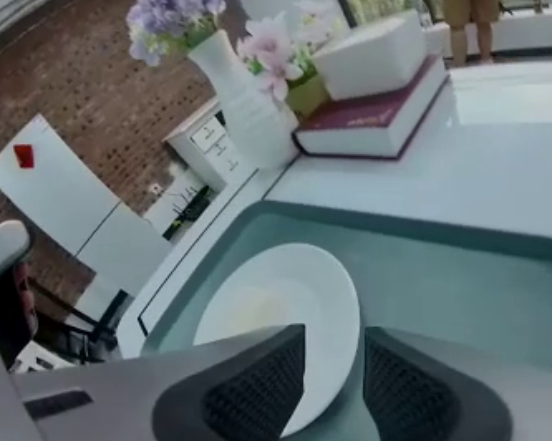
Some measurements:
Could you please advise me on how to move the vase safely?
Please grip it gently around its body and keep it upright so that it doesn't tip over or spill its flowers.
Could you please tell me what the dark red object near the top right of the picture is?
A thick book, lying flat
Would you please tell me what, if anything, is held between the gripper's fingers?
Nothing appears to be gripped
From this vantage point, how far off is the spot at pixel (340, 309)?
~16.4 cm
